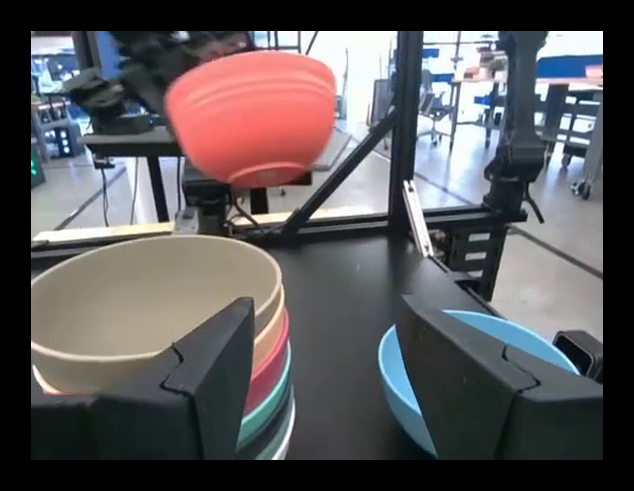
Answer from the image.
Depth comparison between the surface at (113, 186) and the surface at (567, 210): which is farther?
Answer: the surface at (113, 186)
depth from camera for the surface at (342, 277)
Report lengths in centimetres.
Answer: 60.1 cm
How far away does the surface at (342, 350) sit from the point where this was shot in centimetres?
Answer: 44.4 cm
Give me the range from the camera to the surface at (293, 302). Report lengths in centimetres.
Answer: 53.8 cm
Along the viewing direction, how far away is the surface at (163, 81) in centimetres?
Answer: 33.8 cm
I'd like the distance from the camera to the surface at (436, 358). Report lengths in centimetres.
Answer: 8.4 cm
